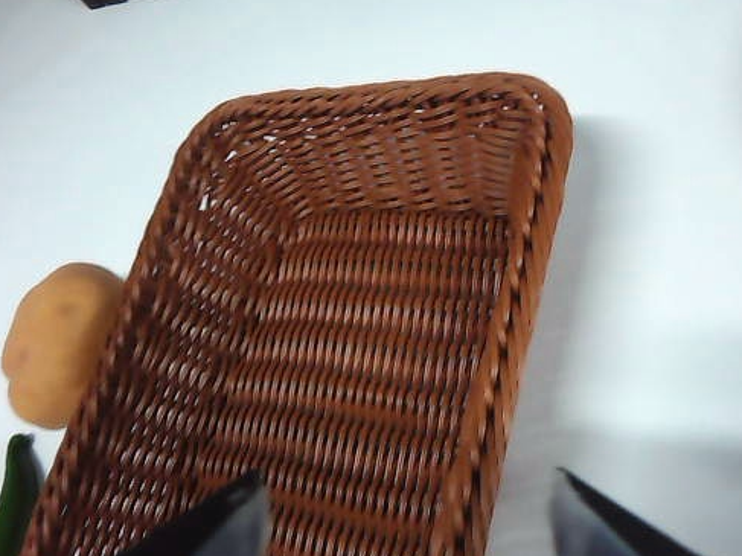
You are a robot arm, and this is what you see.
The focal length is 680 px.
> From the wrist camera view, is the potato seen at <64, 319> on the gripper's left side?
Yep.
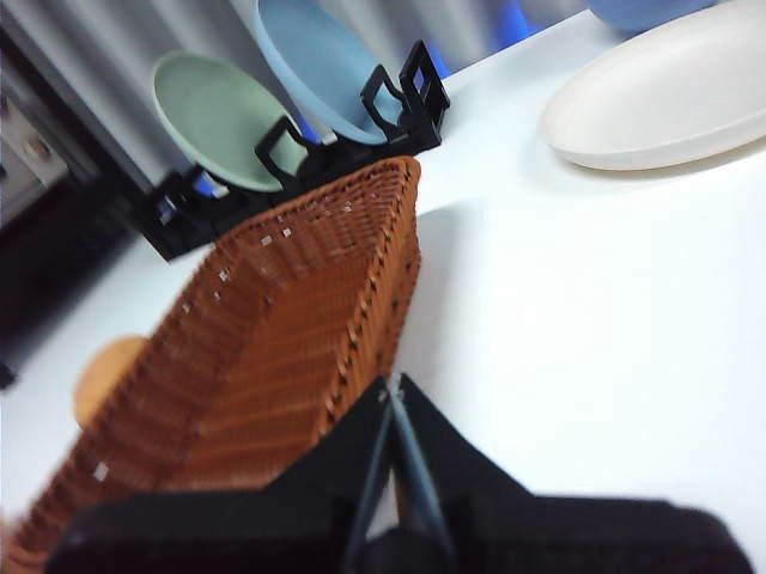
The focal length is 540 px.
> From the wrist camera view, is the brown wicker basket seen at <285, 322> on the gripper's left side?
Yep.
